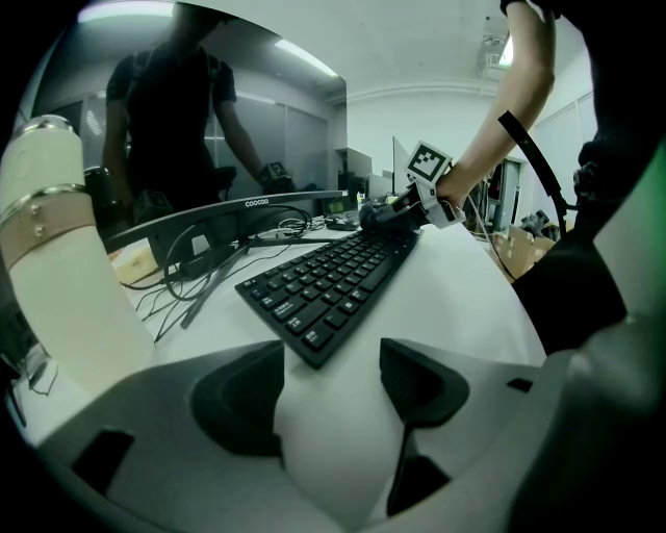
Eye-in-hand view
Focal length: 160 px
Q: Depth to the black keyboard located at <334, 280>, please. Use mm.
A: about 169 mm
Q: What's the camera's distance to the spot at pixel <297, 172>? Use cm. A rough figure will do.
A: about 29 cm
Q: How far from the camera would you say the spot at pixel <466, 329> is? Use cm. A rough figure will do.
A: about 12 cm
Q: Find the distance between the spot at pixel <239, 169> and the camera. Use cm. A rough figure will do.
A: about 20 cm
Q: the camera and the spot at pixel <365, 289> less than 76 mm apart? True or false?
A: false
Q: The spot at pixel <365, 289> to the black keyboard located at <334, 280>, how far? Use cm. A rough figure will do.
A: about 3 cm
